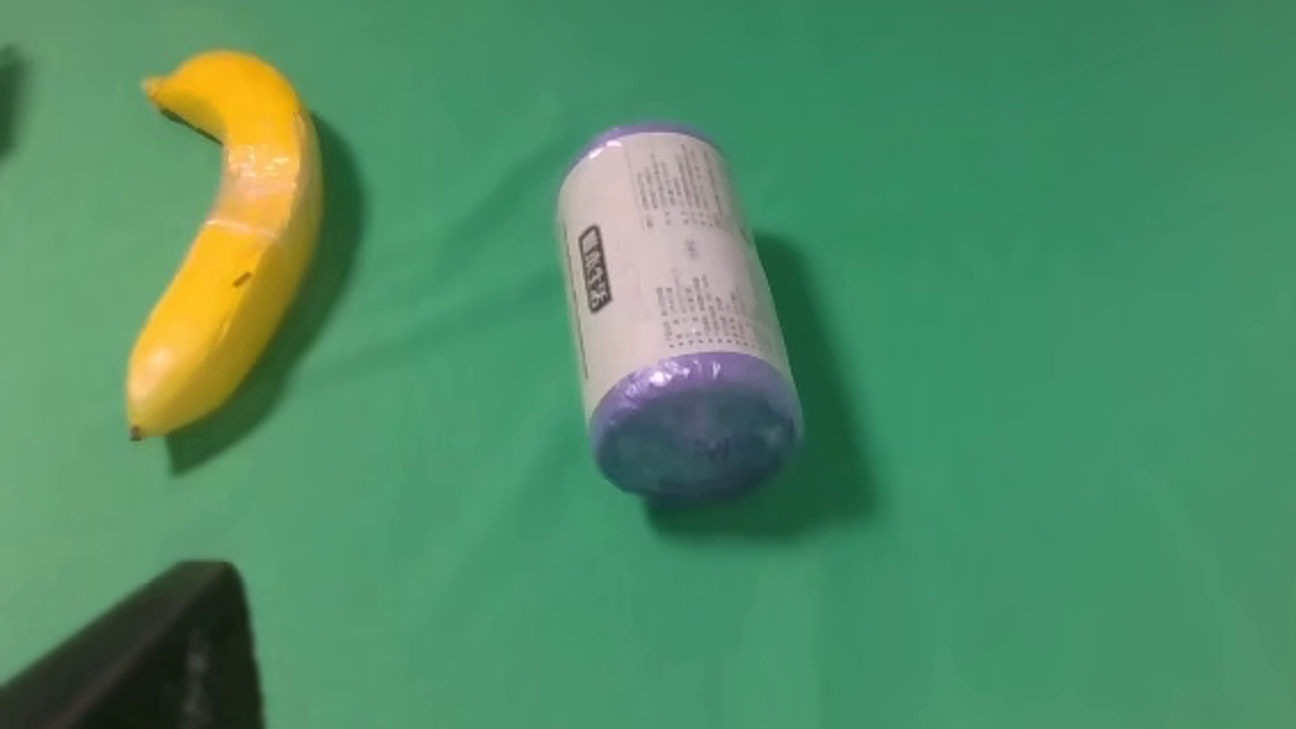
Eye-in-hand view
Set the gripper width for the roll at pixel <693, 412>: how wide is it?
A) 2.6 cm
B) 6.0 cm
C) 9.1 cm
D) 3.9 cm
B)
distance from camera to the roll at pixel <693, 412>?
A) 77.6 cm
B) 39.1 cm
B)
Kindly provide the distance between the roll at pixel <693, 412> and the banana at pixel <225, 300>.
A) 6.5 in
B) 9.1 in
A)
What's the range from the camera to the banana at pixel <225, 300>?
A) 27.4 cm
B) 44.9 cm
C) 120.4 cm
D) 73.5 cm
B)
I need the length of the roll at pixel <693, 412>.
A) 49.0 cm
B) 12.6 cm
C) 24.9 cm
B)
